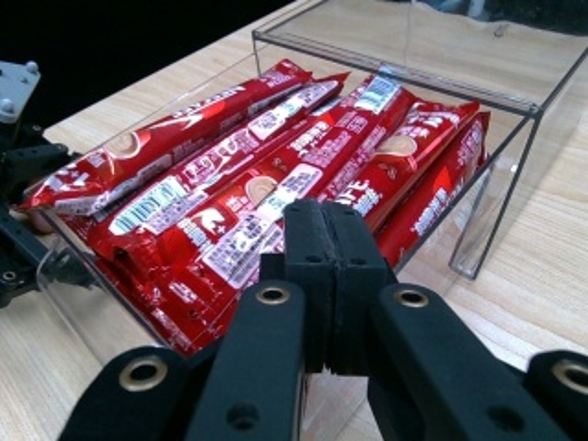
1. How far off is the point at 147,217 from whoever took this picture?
0.15 metres
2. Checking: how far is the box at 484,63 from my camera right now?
0.34 metres
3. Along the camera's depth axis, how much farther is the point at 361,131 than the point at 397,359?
0.10 metres
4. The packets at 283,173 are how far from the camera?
0.16 metres
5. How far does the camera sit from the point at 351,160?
0.16 metres
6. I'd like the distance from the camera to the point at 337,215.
0.11 metres
